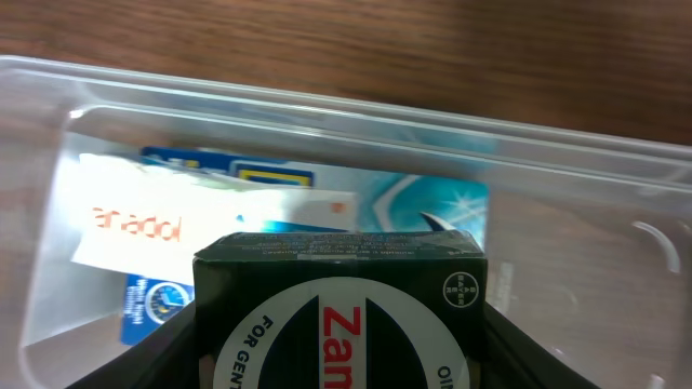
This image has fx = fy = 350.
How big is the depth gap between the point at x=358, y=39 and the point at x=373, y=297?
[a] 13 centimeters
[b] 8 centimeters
a
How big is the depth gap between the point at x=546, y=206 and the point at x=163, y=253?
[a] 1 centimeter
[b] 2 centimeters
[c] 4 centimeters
c
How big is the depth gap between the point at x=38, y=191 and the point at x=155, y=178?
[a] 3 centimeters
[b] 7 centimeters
b
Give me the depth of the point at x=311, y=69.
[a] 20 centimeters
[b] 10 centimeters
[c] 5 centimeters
a
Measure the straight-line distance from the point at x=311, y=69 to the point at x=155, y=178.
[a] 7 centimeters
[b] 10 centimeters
b
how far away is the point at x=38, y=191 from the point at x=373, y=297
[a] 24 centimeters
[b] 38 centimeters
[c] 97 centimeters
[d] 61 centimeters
a
